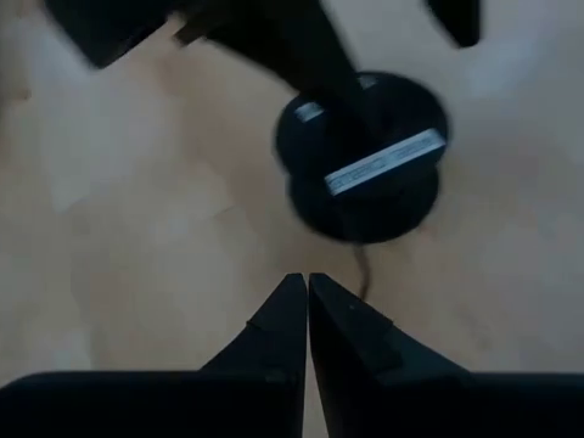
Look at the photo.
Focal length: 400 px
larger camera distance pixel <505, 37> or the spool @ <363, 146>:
Pixel <505, 37>
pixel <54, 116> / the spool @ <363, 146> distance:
223 mm
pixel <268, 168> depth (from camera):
200 mm
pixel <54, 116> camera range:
260 mm
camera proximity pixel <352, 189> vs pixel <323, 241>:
Pixel <352, 189>
